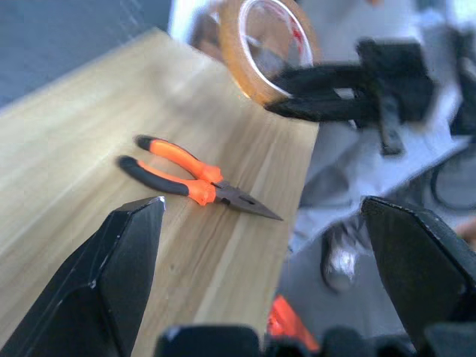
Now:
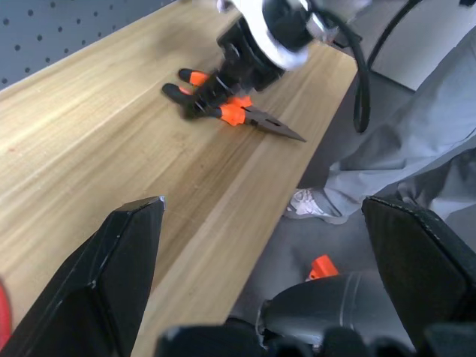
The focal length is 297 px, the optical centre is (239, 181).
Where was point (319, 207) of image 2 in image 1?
hidden
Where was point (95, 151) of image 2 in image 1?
[27, 263]
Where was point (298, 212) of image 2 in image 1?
hidden
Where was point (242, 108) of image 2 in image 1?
[212, 184]
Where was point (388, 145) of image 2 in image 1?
[335, 186]
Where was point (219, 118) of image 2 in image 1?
[186, 196]
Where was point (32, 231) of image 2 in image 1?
out of view
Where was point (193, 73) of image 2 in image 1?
[152, 142]
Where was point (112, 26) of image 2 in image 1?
[48, 78]
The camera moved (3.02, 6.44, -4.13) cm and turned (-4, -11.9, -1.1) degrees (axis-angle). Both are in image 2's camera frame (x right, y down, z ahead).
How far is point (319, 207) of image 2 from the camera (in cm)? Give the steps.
In image 1: hidden, so can't triangulate
Depth ≈ 99.8 cm
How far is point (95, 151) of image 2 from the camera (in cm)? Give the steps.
In image 1: (27, 263)
Lens distortion: small
Without the rotation = (27, 263) rotated by (4, 11.9, 1.1) degrees = (110, 230)
Disparity in y = 230 - 151 = 79 px
Pixels from centre = 230 - 181 = 49 px
Depth = (focal length · move down - pixels from centre · move ahead) / disparity = (297 · 6.44 - 49 · (-4.13)) / 79 = (1912.68 - (-202.37)) / 79 = 2115.05 / 79 = 26.8 cm
